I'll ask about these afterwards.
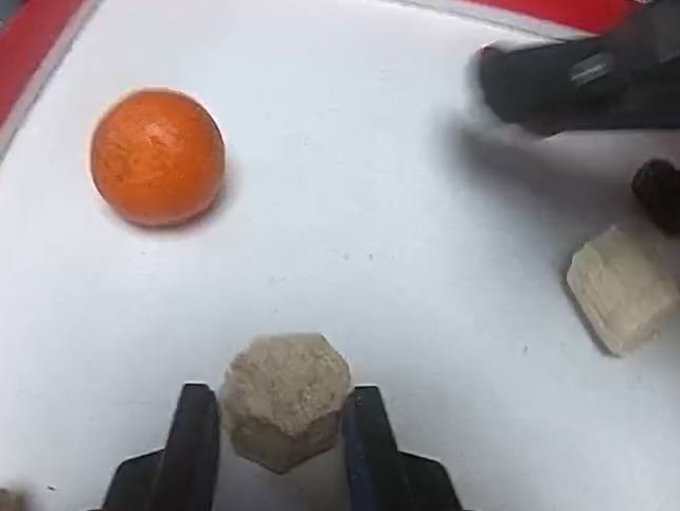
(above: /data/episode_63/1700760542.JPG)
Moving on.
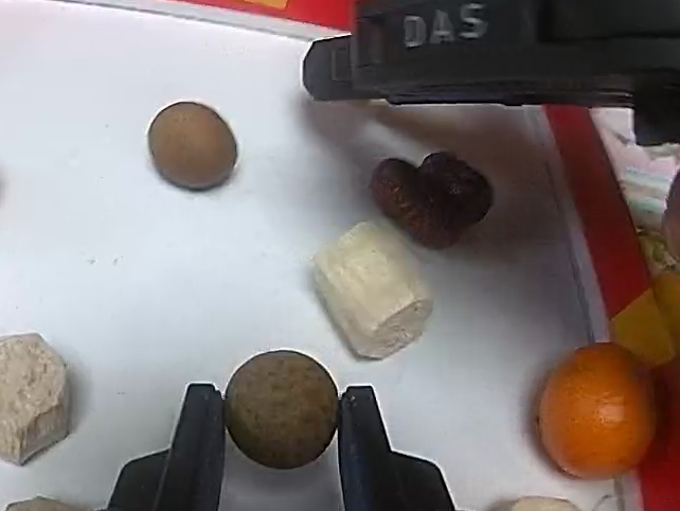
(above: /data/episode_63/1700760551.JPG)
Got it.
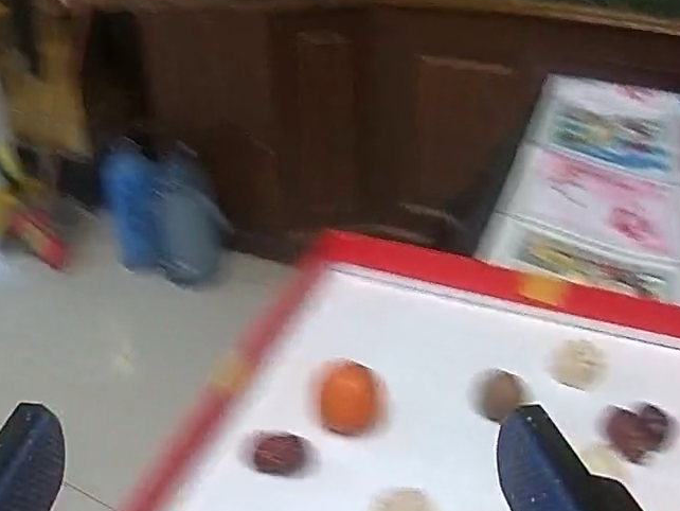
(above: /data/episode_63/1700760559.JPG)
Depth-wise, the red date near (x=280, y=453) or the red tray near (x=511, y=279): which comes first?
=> The red date is closer to the camera.
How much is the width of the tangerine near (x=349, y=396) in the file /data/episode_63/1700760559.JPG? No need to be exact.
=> Looks like 32 millimetres.
